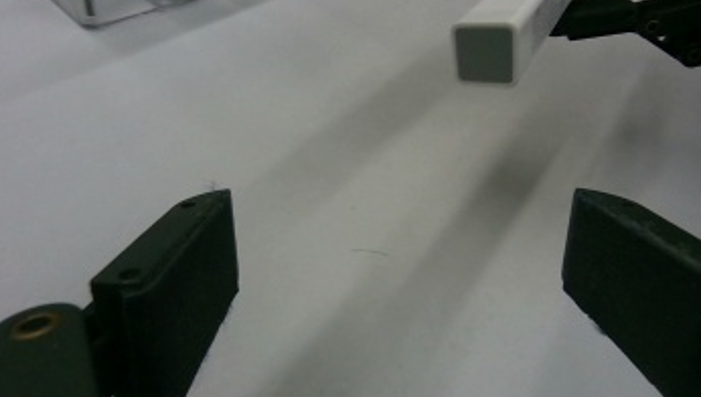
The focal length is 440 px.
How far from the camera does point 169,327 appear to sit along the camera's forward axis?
70 mm

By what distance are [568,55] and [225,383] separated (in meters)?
0.291

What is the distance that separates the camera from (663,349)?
0.238ft

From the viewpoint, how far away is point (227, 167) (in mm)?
190

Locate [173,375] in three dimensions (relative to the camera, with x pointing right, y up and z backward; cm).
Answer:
(-2.8, -2.8, -7.2)

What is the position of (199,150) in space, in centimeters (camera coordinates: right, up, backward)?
(-6.6, 2.1, -19.4)

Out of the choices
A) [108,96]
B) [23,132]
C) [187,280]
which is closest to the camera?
[187,280]

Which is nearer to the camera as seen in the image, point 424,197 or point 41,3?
point 424,197

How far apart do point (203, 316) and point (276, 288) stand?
3.01 inches

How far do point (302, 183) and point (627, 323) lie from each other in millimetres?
135

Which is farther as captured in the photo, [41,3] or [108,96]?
[41,3]

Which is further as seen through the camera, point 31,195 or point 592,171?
point 592,171

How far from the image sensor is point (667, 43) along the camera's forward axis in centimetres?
17.0

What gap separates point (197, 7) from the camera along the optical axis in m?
0.267

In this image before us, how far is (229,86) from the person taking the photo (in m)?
0.224

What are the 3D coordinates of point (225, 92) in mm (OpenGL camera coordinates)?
(-62, 53, -221)

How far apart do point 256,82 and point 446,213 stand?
0.120 meters

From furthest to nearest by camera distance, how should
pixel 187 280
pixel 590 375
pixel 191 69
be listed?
pixel 191 69
pixel 590 375
pixel 187 280

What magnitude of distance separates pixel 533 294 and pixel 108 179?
175 mm

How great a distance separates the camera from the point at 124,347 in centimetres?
6.6

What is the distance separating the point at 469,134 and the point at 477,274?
0.084 m

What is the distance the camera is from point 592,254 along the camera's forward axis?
8.8 centimetres

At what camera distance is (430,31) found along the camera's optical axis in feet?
0.947
